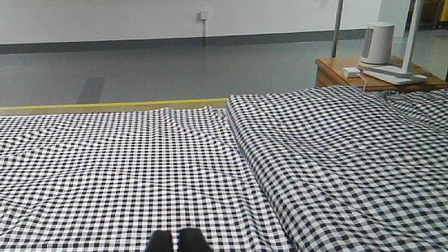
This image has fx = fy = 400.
If I flick the white cylinder located at x=377, y=40 sideways toward whichever left-or-right border of the image is farthest, does it go left or right? Return JSON.
Answer:
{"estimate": "left"}
Where would the white cylinder located at x=377, y=40 land, top or bottom, once the image is given a quarter-turn counterclockwise? Return JSON.
Answer:
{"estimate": "top"}
